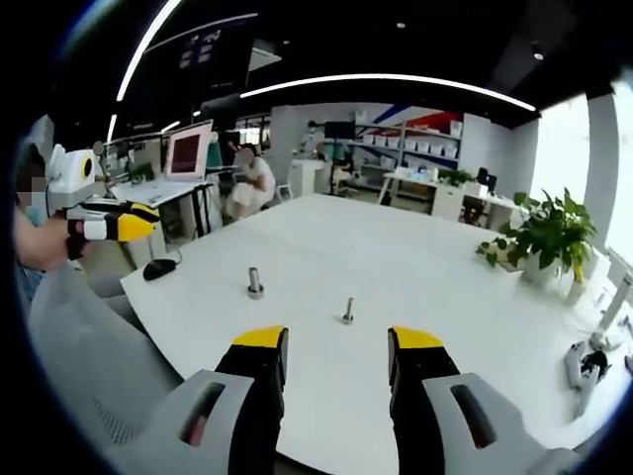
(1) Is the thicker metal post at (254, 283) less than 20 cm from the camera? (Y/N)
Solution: N
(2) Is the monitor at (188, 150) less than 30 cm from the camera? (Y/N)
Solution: N
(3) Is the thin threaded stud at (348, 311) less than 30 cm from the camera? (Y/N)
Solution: N
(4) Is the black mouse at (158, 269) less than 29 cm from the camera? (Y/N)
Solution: N
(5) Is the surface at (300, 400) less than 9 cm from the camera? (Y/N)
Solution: N
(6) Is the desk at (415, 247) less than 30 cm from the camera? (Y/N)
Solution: N
